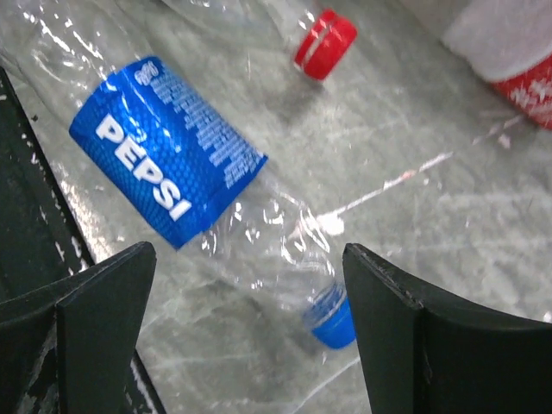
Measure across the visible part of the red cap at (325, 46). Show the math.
True size ≈ 2.0 cm
Edge pixels: (308, 33), (341, 57)
Size in pixels = √((341 − 308)² + (57 − 33)²) = 41 px
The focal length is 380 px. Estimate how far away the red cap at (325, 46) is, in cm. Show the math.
Depth = focal length × true size / size in pixels = 380 × 2.0 / 41 = 18.5 cm
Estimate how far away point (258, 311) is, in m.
0.209
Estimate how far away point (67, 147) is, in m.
0.208
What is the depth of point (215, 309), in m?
0.207
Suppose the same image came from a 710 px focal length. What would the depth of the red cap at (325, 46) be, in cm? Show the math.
Depth = focal length × true size / size in pixels = 710 × 2.0 / 41 = 34.6 cm
